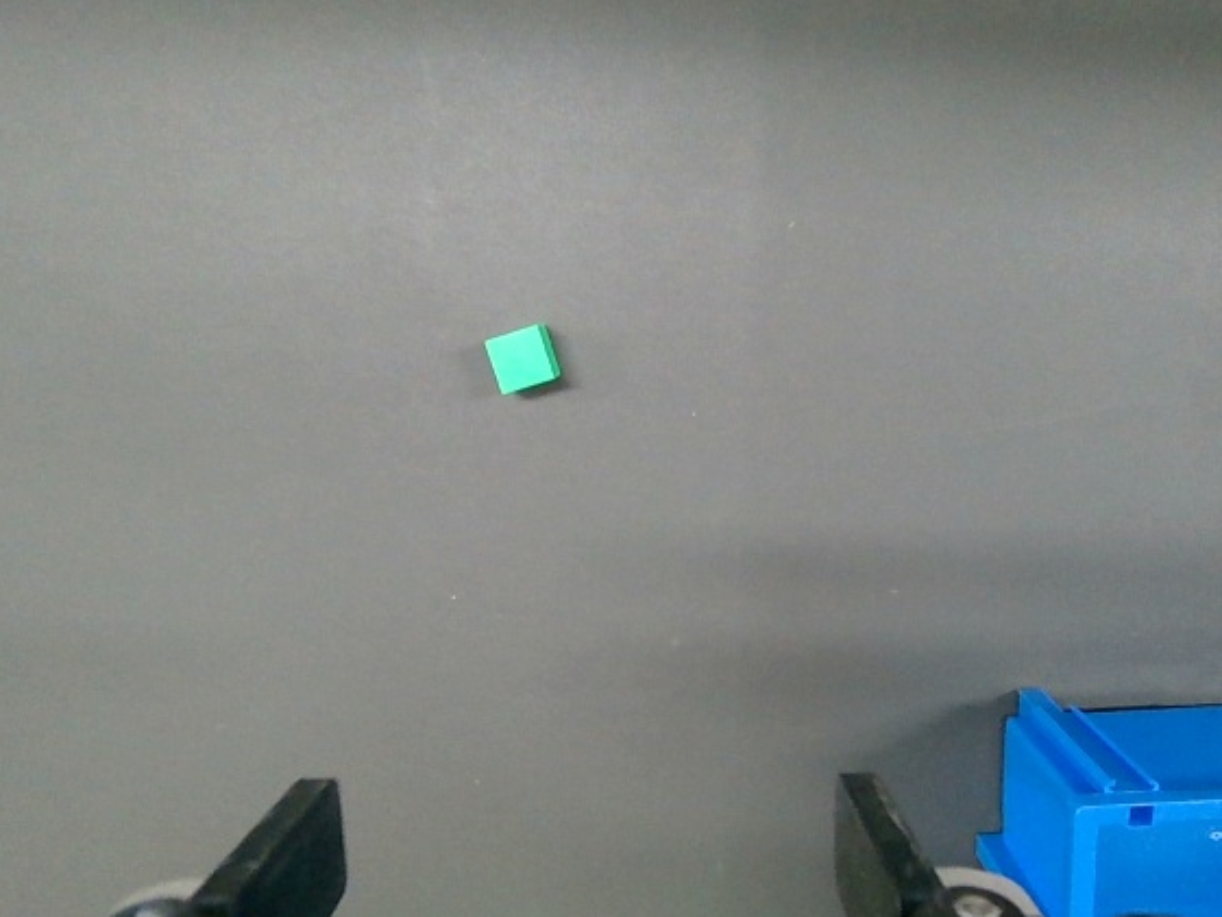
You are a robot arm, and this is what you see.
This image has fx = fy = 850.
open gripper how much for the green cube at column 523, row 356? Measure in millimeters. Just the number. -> 41
